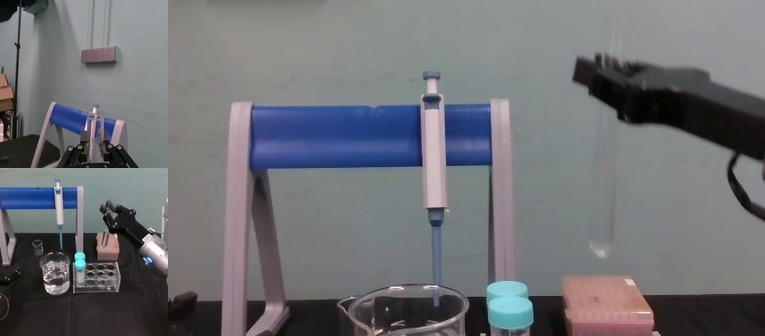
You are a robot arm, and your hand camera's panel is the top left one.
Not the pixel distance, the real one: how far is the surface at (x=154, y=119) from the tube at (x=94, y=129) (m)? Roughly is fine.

The distance separating the surface at (x=154, y=119) and the tube at (x=94, y=129) is roughly 0.62 meters.

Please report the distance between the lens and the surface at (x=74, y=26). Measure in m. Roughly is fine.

Looking through the camera, the surface at (x=74, y=26) is about 1.06 meters away.

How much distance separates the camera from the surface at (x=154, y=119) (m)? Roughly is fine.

The camera sees the surface at (x=154, y=119) at a depth of 0.66 meters.

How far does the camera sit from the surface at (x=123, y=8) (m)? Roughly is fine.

The estimated depth of the surface at (x=123, y=8) from the camera is 0.78 meters.

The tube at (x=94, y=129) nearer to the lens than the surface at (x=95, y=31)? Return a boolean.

True

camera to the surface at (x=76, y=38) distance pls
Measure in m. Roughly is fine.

The camera is separated from the surface at (x=76, y=38) by 1.04 meters.

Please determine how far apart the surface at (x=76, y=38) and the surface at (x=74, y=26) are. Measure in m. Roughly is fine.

Taking depth into account, the surface at (x=76, y=38) and the surface at (x=74, y=26) are 0.10 meters apart.

